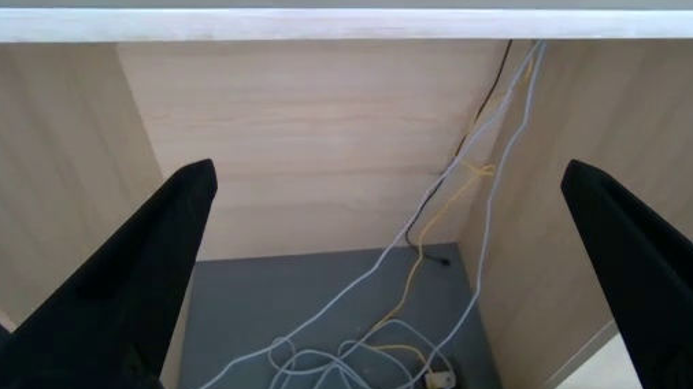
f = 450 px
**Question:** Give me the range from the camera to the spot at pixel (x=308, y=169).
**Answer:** approximately 1.023 metres

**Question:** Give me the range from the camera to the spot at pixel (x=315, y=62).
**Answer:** approximately 0.828 metres

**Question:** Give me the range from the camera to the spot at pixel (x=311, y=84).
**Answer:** approximately 0.862 metres

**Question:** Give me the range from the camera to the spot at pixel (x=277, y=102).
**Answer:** approximately 0.884 metres

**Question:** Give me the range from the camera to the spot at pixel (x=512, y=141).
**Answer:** approximately 0.947 metres

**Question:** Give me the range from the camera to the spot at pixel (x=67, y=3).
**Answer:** approximately 0.254 metres

